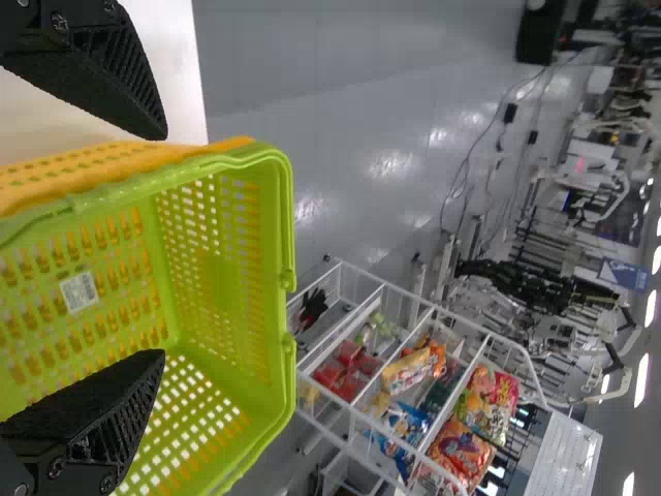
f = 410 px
viewer distance to the green basket at (x=280, y=238): 14 inches
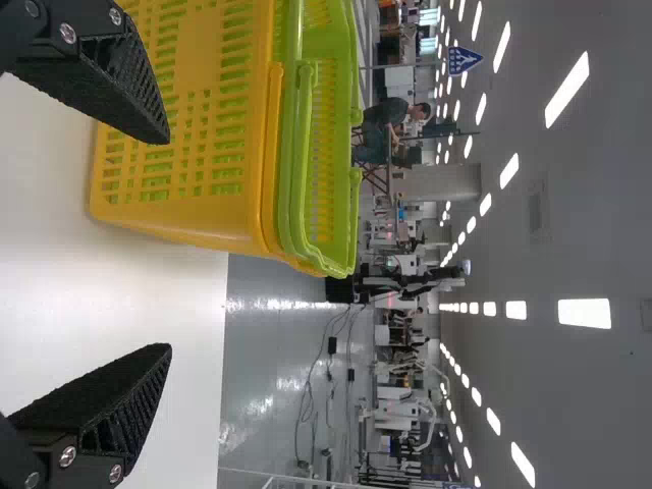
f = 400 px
viewer distance to the spot at pixel (x=274, y=163): 11 inches
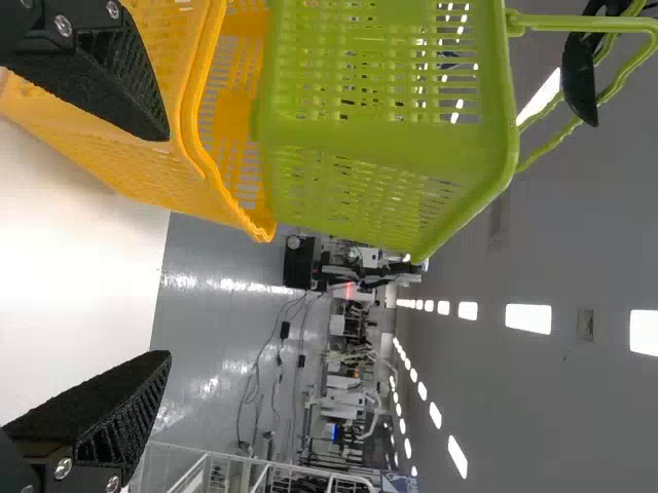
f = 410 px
viewer distance to the spot at pixel (x=620, y=206): 112 inches
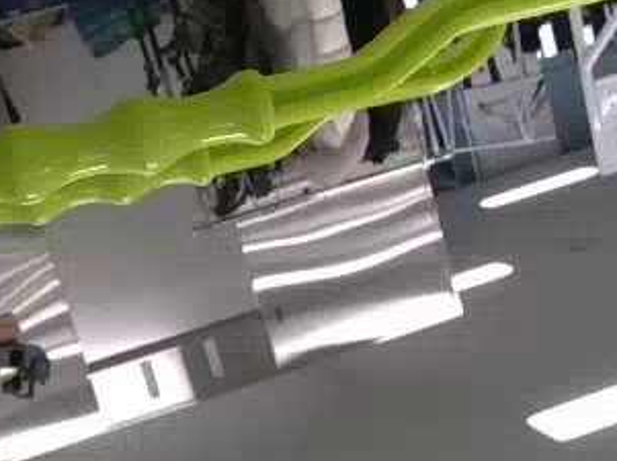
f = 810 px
viewer distance to the spot at pixel (x=269, y=35): 140 inches
